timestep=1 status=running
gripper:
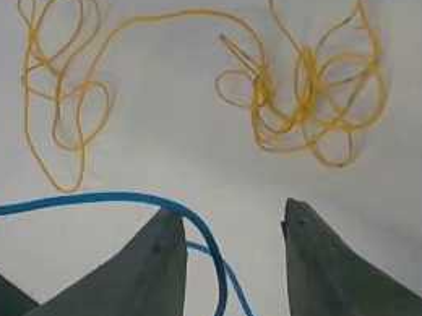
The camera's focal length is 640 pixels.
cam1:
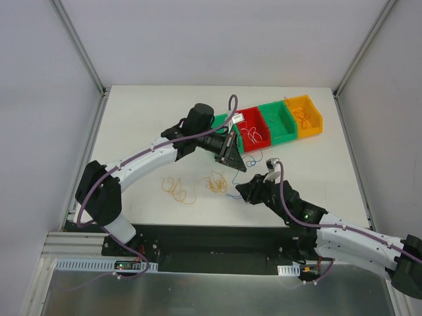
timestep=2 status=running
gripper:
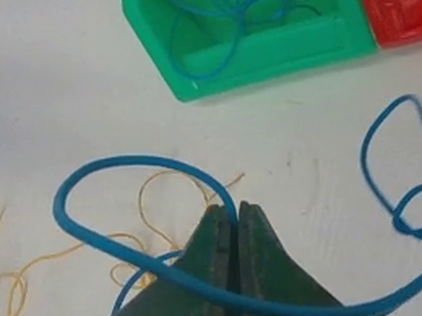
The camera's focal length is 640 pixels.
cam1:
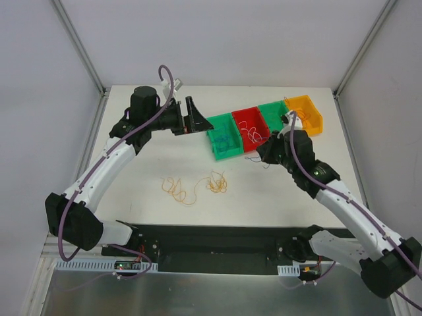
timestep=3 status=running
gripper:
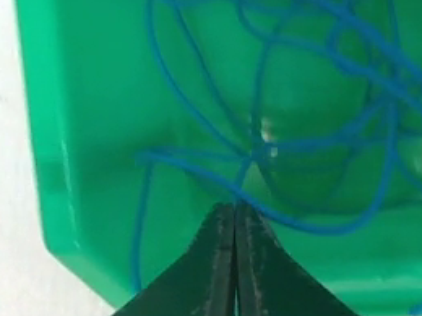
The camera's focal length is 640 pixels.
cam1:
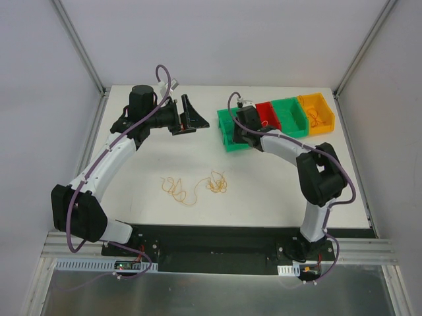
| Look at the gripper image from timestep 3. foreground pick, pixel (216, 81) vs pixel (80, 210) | Pixel (80, 210). |
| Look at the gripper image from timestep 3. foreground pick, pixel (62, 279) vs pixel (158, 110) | Pixel (158, 110). |
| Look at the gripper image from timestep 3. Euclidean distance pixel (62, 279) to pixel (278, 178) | 8.8 centimeters. |
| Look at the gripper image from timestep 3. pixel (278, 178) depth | 20.6 centimeters. |
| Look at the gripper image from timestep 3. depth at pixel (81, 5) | 16.0 centimeters. |
